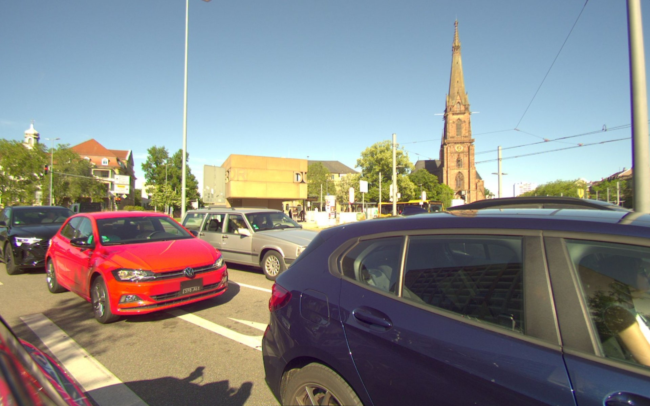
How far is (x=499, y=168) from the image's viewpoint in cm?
3004

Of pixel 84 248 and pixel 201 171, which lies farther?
pixel 201 171

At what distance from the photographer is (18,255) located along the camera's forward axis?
7.63 metres

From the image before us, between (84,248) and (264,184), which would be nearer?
(84,248)

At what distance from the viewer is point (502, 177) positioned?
3003 centimetres

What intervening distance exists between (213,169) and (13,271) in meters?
8.09

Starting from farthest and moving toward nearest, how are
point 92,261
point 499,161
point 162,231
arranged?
point 499,161
point 162,231
point 92,261

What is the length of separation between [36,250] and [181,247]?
5.13 meters

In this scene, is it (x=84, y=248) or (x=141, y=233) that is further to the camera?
(x=141, y=233)

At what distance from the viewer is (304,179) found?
41.0 metres

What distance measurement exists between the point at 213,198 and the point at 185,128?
4255mm

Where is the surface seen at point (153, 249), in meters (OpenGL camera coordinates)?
(-2.33, -0.65, -4.74)

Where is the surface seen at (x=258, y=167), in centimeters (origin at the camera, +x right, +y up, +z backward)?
(-706, 384, -3864)

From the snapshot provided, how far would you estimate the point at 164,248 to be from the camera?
15.5 feet

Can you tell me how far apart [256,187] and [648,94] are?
34.8 meters

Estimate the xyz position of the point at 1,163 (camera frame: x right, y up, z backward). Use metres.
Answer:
(-74.87, 8.83, -79.32)

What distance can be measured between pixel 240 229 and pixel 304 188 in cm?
3269

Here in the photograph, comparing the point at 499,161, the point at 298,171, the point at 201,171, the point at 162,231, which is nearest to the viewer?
the point at 162,231

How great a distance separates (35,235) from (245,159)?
30917 millimetres

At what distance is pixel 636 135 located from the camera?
666 centimetres

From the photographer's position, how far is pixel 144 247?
4746 mm

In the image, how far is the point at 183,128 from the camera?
16.3 metres

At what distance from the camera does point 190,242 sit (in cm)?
530
